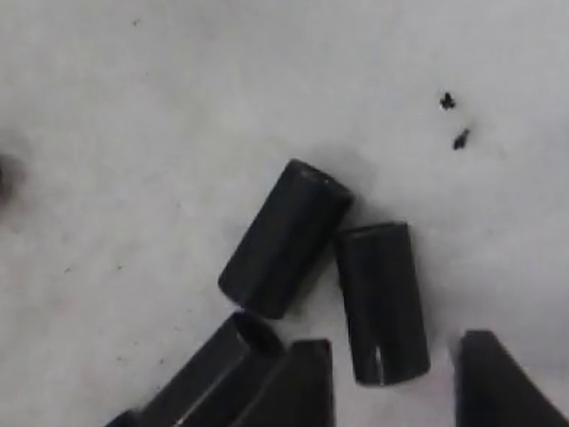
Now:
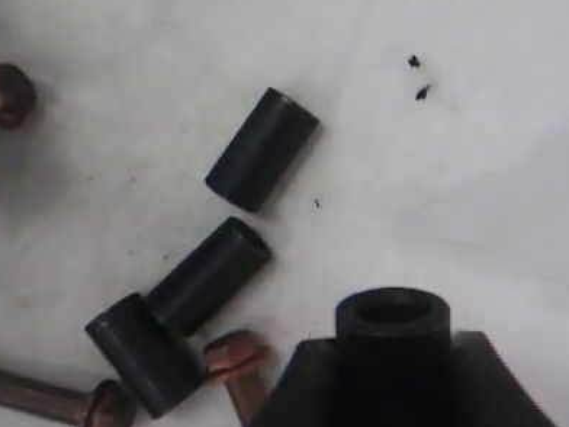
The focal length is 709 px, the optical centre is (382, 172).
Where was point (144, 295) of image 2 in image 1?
[138, 413]
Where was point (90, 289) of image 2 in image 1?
[75, 406]
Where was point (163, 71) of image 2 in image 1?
[149, 136]
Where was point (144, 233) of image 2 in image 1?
[136, 334]
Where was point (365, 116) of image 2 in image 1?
[398, 176]
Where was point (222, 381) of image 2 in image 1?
out of view
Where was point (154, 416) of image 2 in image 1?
out of view
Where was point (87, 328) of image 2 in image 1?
out of view
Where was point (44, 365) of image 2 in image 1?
out of view
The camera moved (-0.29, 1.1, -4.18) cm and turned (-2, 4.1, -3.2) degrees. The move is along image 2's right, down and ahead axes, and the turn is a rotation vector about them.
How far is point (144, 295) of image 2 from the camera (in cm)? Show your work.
Same point in image 1: (138, 413)
Lens distortion: small
Corrected for the turn = (138, 413) rotated by (2, -4.1, 3.2) degrees = (70, 377)
Disparity in y = 377 - 295 = 82 px
Pixels from centre = 377 - 172 = 205 px
Depth = (focal length * move down - pixels from centre * move ahead) / disparity = (709 * 1.1 - 205 * (-4.18)) / 82 = (779.9 - (-856.9)) / 82 = 1636.8 / 82 = 20.0 cm
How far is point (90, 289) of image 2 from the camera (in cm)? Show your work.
Same point in image 1: (75, 406)
Lens distortion: small
Corrected for the turn = (75, 406) rotated by (2, -4.1, 3.2) degrees = (4, 367)
Disparity in x = 4 - 90 = -86 px
Pixels from centre = 4 - 382 = -378 px
Depth = (focal length * move right - pixels from centre * move ahead) / disparity = (709 * (-0.29) - (-378) * (-4.18)) / (-86) = (-205.61 - 1580.04) / (-86) = -1785.65 / (-86) = 20.8 cm
